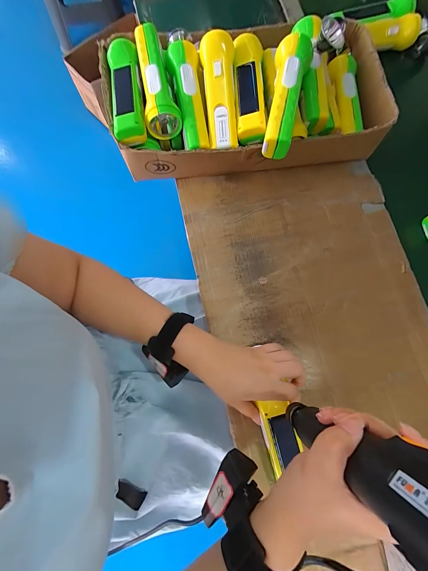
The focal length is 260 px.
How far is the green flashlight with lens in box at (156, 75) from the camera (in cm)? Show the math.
Endpoints: (147, 22), (167, 140)
Physical size ~ 17.9 cm
Size in the image = sqrt((167 - 147)**2 + (140 - 22)**2) = 120 px
Depth = focal length * physical size / size in the image = 260 * 17.9 / 120 = 38.8 cm
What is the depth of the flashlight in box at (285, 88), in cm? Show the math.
Endpoints: (299, 32), (268, 158)
Physical size ~ 18.2 cm
Size in the image = sqrt((299 - 268)**2 + (158 - 32)**2) = 130 px
Depth = focal length * physical size / size in the image = 260 * 18.2 / 130 = 36.4 cm
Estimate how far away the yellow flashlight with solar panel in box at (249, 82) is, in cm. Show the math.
Endpoints: (246, 33), (252, 144)
Physical size ~ 16.8 cm
Size in the image = sqrt((252 - 246)**2 + (144 - 33)**2) = 111 px
Depth = focal length * physical size / size in the image = 260 * 16.8 / 111 = 39.4 cm
